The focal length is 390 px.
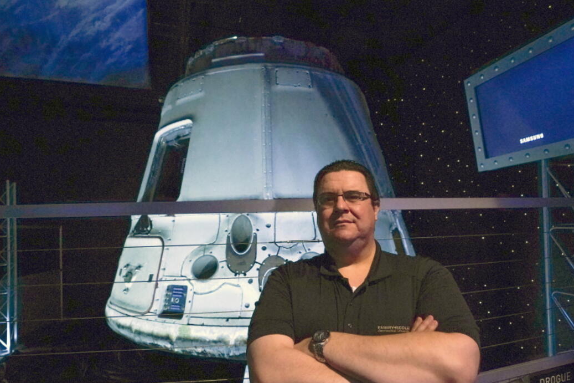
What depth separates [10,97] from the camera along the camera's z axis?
6317mm

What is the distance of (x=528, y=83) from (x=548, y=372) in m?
1.52

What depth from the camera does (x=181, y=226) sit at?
9.09ft

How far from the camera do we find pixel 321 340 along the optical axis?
109cm

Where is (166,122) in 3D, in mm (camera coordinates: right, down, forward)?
(-1049, -601, 3395)

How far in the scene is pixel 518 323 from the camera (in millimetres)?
3809

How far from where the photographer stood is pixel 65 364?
382 centimetres

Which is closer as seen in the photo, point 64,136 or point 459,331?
point 459,331

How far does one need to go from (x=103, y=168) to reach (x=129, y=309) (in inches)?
197

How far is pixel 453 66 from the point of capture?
170 inches

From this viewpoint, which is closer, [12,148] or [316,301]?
[316,301]

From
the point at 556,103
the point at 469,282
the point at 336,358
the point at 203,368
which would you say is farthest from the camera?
the point at 469,282

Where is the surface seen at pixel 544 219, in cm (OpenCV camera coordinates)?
(163, 18, 243)

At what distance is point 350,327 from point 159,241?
201cm

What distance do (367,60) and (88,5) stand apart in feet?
12.6

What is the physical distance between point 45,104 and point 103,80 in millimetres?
1188

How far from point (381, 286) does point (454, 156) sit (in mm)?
3590

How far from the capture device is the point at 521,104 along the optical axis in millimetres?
2226

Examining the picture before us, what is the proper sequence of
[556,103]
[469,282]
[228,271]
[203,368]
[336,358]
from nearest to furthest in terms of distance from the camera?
[336,358]
[556,103]
[228,271]
[203,368]
[469,282]

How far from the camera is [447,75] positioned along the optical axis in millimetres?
4447

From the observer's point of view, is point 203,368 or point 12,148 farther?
point 12,148

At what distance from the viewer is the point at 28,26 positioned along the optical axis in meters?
5.41

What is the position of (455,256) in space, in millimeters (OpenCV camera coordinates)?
(1968, 767, 4494)
